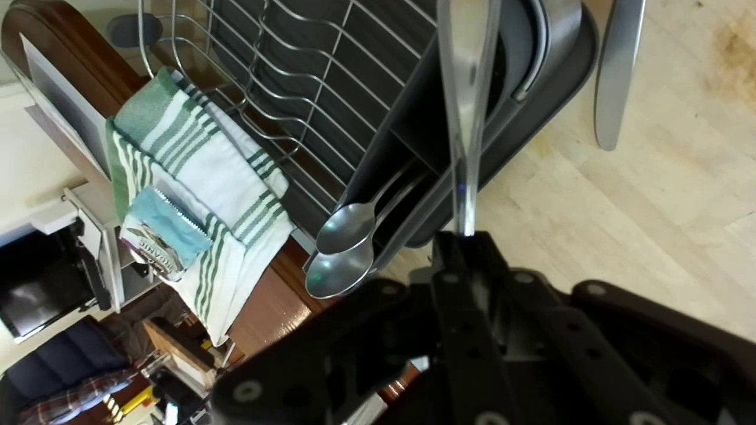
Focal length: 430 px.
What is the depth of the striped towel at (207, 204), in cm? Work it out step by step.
Physical span ~ 23.7 cm
Opposite edges: (129, 100), (260, 275)
Span in the image = sqrt((260 - 129)**2 + (275 - 100)**2) = 219 px
Distance = focal length * physical span / span in the image = 430 * 23.7 / 219 = 46.5 cm
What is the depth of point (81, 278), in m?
2.82
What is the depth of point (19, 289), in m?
2.52
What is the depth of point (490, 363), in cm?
8.5
